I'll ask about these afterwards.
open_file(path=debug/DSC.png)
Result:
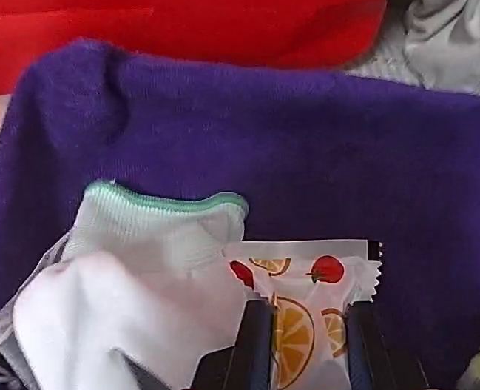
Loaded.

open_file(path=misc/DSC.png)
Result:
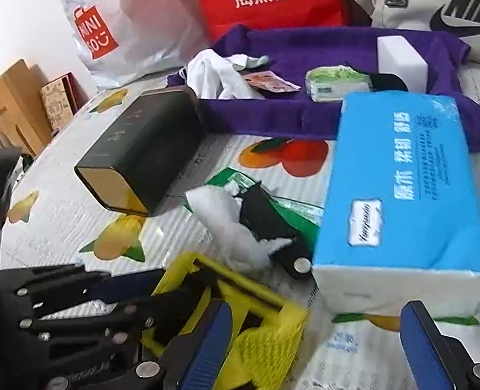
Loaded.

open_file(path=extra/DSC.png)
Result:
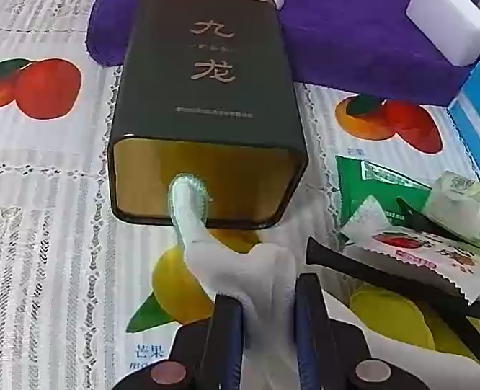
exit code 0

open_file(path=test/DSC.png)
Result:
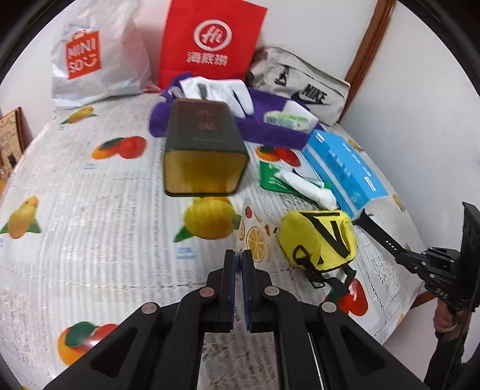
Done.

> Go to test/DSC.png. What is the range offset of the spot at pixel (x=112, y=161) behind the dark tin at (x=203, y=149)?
41 millimetres.
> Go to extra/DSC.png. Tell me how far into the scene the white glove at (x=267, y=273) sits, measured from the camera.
124 millimetres.
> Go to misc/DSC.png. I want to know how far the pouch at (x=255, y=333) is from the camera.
162 millimetres.
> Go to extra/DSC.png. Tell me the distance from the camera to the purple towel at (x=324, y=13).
352 millimetres.
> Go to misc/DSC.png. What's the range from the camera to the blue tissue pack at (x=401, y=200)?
148 millimetres.
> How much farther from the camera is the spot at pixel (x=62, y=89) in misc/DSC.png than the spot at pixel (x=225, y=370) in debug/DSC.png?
754 millimetres.
